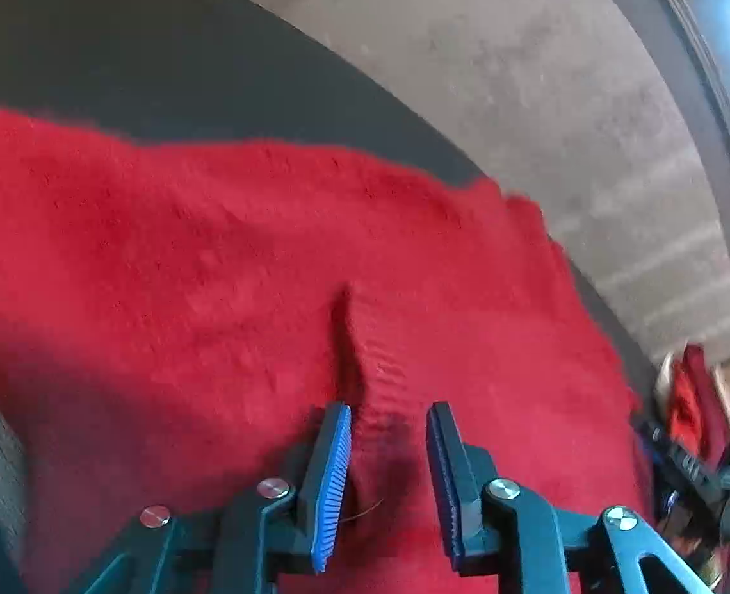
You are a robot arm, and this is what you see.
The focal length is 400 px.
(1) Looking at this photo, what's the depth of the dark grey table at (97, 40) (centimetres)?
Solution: 13 cm.
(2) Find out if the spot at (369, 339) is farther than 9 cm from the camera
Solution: Yep.
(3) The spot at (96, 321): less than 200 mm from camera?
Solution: Yep.
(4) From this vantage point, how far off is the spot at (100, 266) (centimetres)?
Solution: 10 cm.
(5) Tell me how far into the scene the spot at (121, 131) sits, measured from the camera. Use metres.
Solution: 0.12 m.
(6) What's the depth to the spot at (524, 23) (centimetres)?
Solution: 36 cm.
